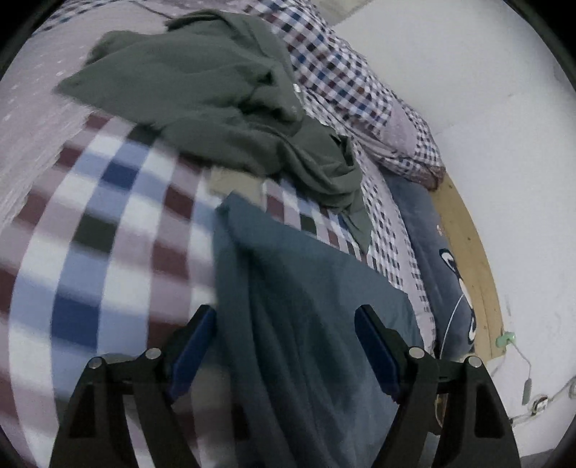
From the viewpoint of this photo, point 263,260 is 14.8 centimetres away.
Looking through the camera, point 282,176 is about 24.4 centimetres away.
The straight-line distance between point 166,356 and point 429,153 is 117.5 centimetres.
Along the camera's viewing axis, point 202,190 is 15.6 centimetres out.
The depth of point 429,153 is 82.3 centimetres.
